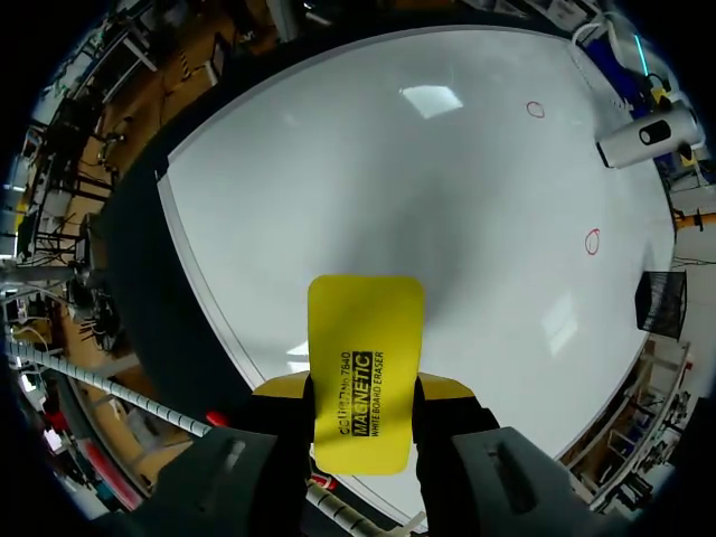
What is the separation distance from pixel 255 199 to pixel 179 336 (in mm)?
145

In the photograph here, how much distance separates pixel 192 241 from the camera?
0.162 meters

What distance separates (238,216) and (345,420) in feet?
0.520

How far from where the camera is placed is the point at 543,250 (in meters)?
0.162

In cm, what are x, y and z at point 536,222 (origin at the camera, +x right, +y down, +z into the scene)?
(15.0, -4.5, 16.2)

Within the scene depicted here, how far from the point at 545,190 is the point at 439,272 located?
138mm

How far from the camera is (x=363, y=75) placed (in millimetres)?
160

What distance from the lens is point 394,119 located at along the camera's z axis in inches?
6.34

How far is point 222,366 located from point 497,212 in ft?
0.859

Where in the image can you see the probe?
(646, 135)

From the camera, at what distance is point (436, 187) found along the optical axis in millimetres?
162

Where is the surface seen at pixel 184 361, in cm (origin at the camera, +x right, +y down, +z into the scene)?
(-17.2, 8.5, 16.6)

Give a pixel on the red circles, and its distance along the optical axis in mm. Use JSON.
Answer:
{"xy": [535, 110], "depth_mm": 160}

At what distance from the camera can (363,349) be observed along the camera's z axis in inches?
3.53

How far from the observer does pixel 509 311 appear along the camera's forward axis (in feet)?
0.535

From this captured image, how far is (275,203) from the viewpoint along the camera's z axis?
0.531 feet
